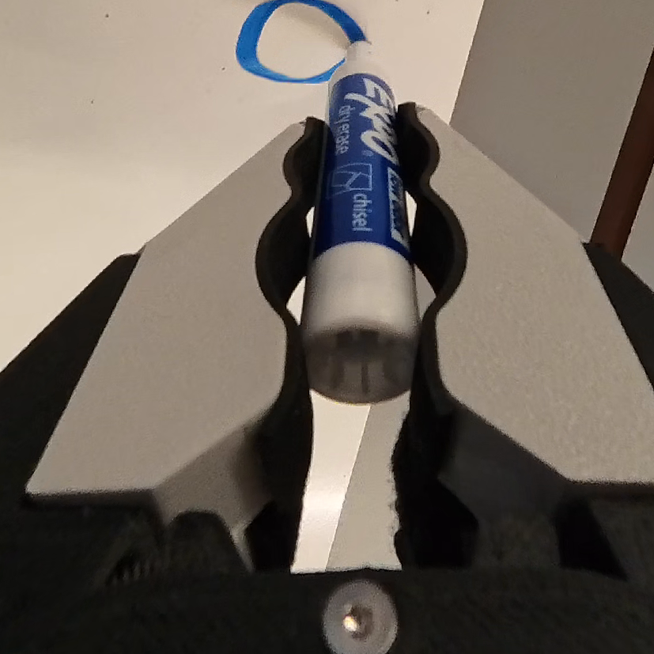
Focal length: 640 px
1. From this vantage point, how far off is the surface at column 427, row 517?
0.268 meters
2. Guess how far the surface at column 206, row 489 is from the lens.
0.073 meters
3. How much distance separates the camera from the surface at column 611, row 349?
0.079 meters
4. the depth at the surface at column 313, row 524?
0.254 meters
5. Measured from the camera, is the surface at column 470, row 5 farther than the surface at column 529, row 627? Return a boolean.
true
